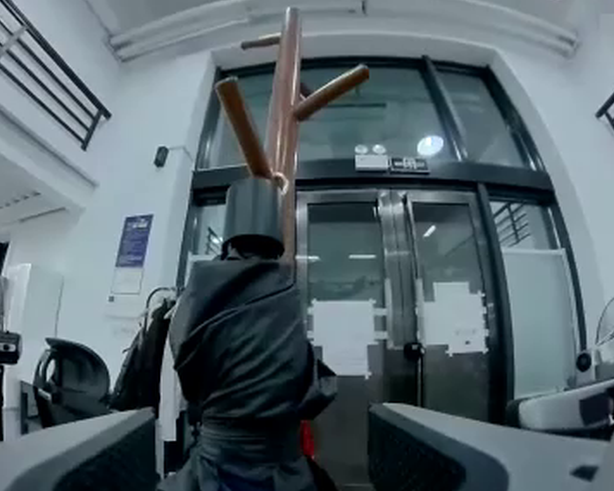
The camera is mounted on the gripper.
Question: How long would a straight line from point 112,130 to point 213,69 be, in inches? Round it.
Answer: 54 in

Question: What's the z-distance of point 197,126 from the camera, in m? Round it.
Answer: 2.41 m

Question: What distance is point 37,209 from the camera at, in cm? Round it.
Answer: 196 cm

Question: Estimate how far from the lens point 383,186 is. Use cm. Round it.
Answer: 218 cm

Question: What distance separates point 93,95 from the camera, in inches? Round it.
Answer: 84 in

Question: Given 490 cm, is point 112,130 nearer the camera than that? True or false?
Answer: true

